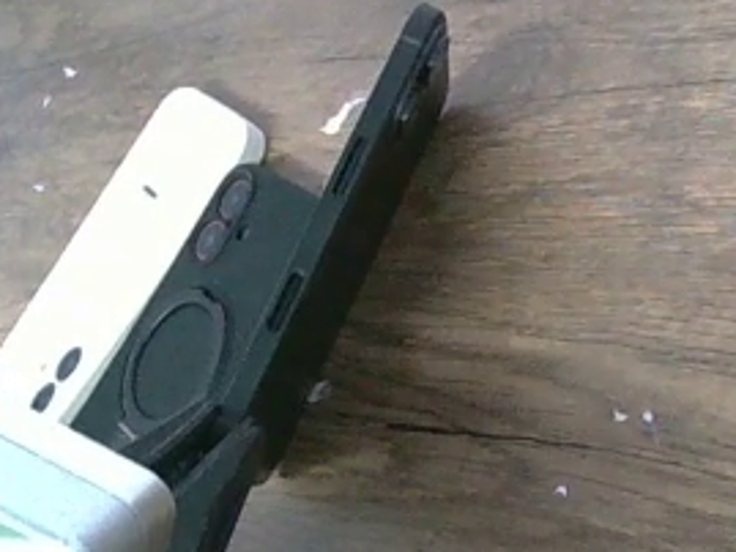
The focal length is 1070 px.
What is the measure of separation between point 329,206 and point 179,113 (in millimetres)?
170

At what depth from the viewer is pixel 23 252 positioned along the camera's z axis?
540 millimetres

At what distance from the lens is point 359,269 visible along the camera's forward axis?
0.347m

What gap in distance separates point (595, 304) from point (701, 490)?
0.217ft

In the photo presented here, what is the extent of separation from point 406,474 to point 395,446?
0.035 feet

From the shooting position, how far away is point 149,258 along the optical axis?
0.438 m

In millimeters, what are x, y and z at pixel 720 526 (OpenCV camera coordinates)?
(82, 58, 238)

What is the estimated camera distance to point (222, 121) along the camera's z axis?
0.445 metres

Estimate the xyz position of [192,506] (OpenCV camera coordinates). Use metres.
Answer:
(-0.040, 0.054, 0.255)

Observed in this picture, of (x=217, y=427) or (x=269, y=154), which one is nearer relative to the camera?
(x=217, y=427)

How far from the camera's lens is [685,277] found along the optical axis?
27.5 centimetres

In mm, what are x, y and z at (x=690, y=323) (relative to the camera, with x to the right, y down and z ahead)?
(83, 12, 268)

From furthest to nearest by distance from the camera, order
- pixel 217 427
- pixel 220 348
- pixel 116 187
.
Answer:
pixel 116 187, pixel 220 348, pixel 217 427

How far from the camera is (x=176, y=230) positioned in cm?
43.5

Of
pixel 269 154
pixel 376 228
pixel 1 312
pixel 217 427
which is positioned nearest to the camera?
pixel 217 427

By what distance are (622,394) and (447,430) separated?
5.8 cm

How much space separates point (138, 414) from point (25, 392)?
8.2 centimetres

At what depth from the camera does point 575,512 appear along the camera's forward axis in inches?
10.52

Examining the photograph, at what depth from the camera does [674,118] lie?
0.301 metres

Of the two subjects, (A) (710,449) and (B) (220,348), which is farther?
(B) (220,348)

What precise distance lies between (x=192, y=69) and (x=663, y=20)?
0.818 feet

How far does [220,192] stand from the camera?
424 millimetres

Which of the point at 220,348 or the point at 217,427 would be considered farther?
the point at 220,348
